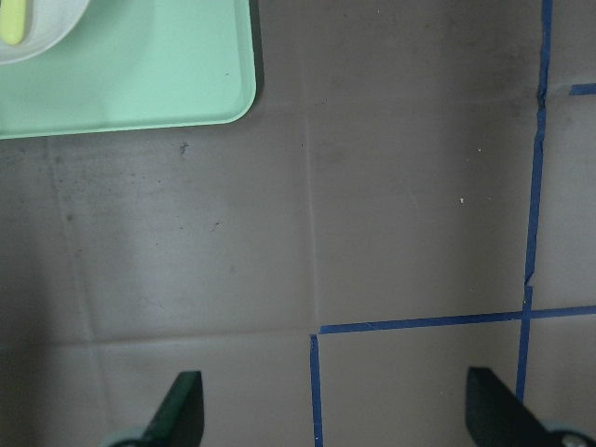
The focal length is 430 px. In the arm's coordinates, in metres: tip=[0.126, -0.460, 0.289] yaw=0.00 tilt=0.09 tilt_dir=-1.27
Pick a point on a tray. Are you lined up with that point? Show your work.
Tray: at (142, 64)
Spot straight below the gripper: (306, 229)
Offset right in the picture ≈ -0.149 m
Offset up in the picture ≈ 0.162 m
Picture right, in the arm's axes = (cos(yaw), sin(yaw)) = (cos(0.00), sin(0.00)) = (1.000, 0.000)
Picture up, in the arm's axes = (-sin(yaw), cos(yaw)) = (0.000, 1.000)
Move = offset right × picture right + offset up × picture up = -0.149 × (1.000, 0.000) + 0.162 × (0.000, 1.000) = (-0.149, 0.162) m
Goal = tip + move = (0.126, -0.460) + (-0.149, 0.162) = (-0.023, -0.298) m
Distance to move = √((-0.149)² + 0.162²) = 0.220 m
Lined up (within 0.02 m)? 0.220 ≥ 0.02, so no
